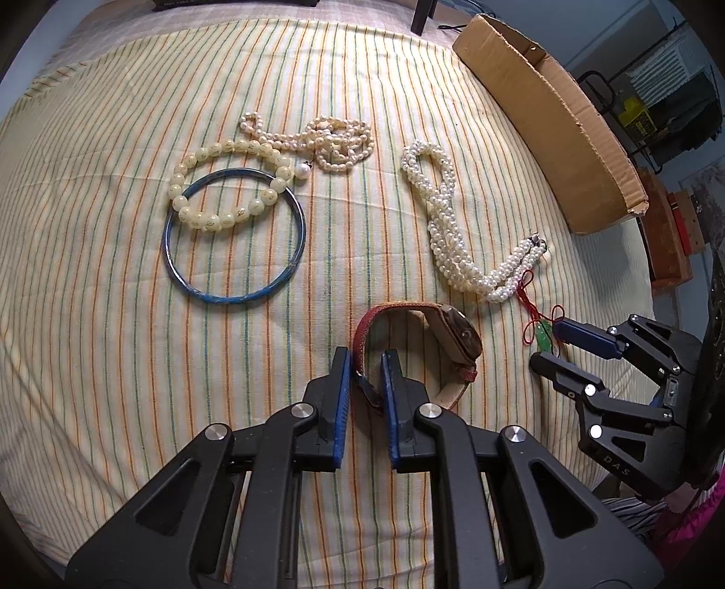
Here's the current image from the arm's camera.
(1) How far from the camera would you say the pendant at pixel (543, 340) is?
Solution: Roughly 6.4 inches from the viewpoint.
(2) When you look at this picture and think about how far things are from the camera, which would you say is nearer, the point at (516, 359) or the point at (311, 434)?
Solution: The point at (311, 434) is the nearer one.
(3) distance camera the watch at pixel (458, 340)
Solution: Looks like 4.8 inches.
(4) What is the depth value of the point at (359, 257)?
Solution: Estimated at 5.3 inches.
(5) whether the point at (137, 329) is farther from the viewer than the point at (296, 91)
(Y/N)
Solution: N
(6) How far away from the viewer does the point at (319, 106) sit?
Solution: I'd estimate 5.9 inches.
